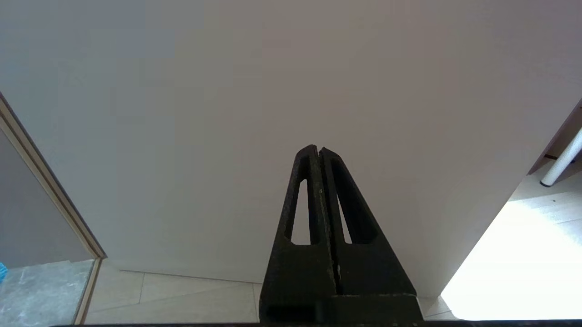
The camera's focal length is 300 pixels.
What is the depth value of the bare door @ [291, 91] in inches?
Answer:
Seen from the camera, the bare door @ [291, 91] lies at a depth of 18.0 in.
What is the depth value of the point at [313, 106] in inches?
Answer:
Seen from the camera, the point at [313, 106] lies at a depth of 18.6 in.
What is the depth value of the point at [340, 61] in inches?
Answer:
Seen from the camera, the point at [340, 61] lies at a depth of 16.5 in.
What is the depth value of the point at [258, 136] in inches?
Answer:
Seen from the camera, the point at [258, 136] lies at a depth of 20.5 in.
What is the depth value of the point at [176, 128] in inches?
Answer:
Seen from the camera, the point at [176, 128] lies at a depth of 20.7 in.
